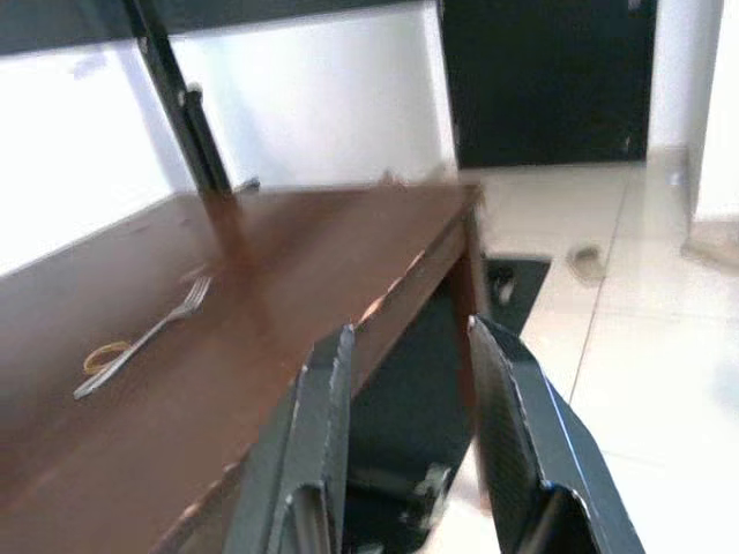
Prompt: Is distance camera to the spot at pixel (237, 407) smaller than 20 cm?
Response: nope

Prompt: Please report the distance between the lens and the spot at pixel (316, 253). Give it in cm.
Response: 53.2 cm

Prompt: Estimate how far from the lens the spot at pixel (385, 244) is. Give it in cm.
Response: 51.8 cm

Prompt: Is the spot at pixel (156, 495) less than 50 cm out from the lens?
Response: yep

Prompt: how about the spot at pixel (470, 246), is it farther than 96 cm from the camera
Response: nope

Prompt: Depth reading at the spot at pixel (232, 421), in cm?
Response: 31.7 cm

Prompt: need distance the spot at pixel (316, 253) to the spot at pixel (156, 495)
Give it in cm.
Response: 30.6 cm

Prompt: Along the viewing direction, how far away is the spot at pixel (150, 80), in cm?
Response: 105.1 cm

